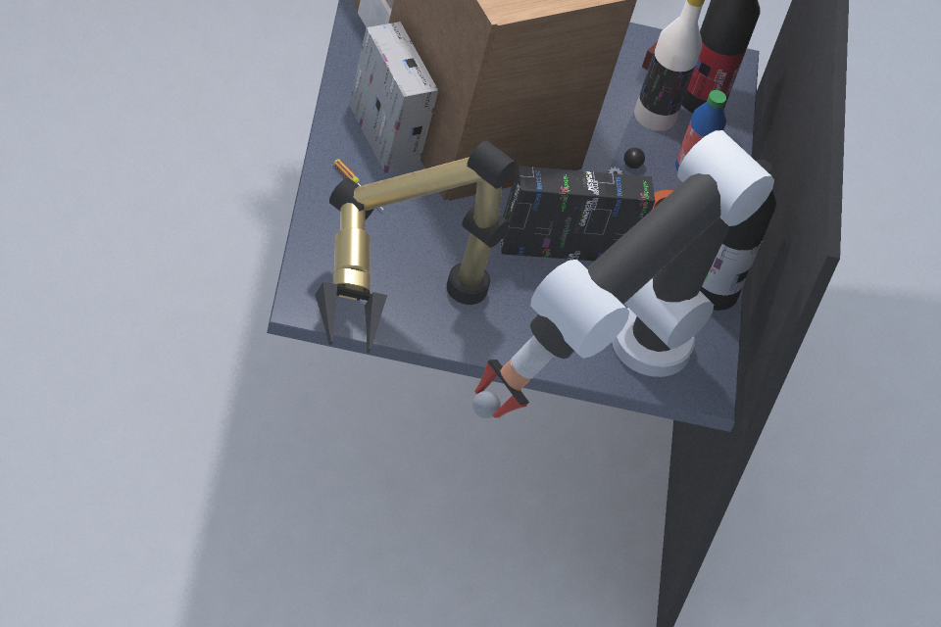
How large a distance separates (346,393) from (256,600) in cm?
50.6

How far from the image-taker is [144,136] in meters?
5.428

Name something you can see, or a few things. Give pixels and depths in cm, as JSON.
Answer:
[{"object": "screwdriver", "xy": [347, 172], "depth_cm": 457.6}, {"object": "ball", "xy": [634, 158], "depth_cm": 470.1}]

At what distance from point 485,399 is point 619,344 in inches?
14.33

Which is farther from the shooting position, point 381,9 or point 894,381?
point 894,381

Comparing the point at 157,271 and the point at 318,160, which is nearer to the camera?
the point at 318,160

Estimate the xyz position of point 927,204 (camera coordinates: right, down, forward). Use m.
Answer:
(0.963, -0.230, 5.730)

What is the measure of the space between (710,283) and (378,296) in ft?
1.974

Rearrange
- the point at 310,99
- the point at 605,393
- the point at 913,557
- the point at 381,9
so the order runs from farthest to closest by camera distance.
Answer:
the point at 310,99 > the point at 913,557 > the point at 381,9 > the point at 605,393

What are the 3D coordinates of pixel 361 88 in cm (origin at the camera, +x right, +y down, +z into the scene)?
(-18.6, -38.3, 462.9)

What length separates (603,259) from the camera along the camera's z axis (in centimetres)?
409.1

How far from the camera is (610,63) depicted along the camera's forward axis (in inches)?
176.88

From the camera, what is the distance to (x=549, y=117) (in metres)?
4.536

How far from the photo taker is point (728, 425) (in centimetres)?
441.8

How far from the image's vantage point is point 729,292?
452.3cm

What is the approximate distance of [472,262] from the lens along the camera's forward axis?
439.5cm

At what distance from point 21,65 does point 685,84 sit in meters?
1.494

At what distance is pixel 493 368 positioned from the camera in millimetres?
4152
